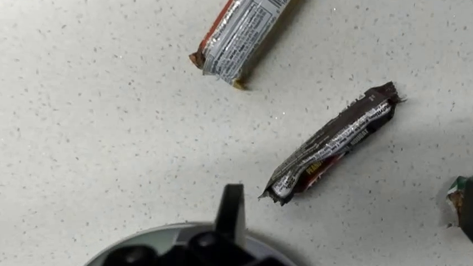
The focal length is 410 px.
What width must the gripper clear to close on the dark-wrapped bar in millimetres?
29 millimetres
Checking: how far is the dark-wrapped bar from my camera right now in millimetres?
320 millimetres
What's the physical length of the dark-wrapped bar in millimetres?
135 millimetres
